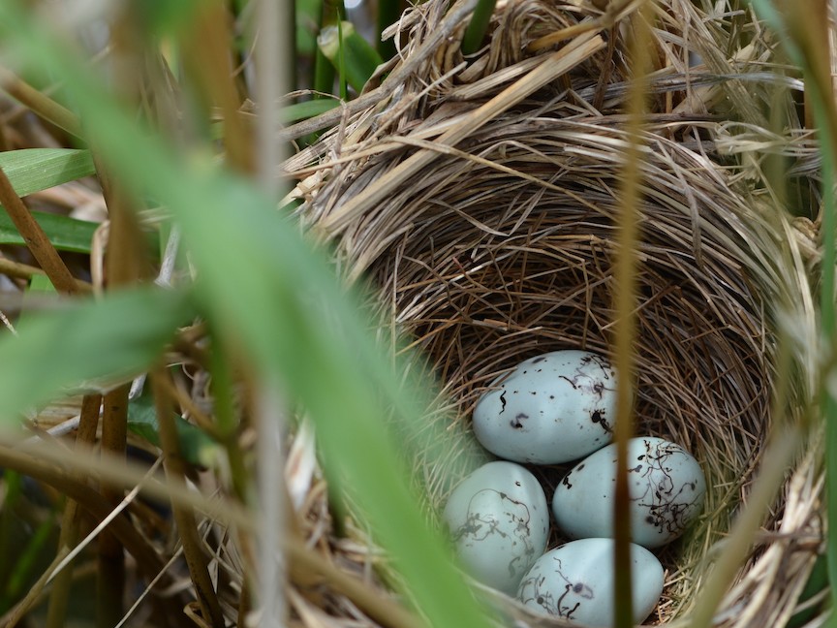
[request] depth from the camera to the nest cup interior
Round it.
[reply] 9 in
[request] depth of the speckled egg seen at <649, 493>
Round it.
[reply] 8 in
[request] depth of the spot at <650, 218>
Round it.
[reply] 8 in
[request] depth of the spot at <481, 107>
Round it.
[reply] 7 in
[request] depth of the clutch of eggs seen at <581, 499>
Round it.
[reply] 8 in
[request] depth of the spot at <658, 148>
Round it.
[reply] 8 in
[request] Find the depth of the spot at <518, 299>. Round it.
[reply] 9 in
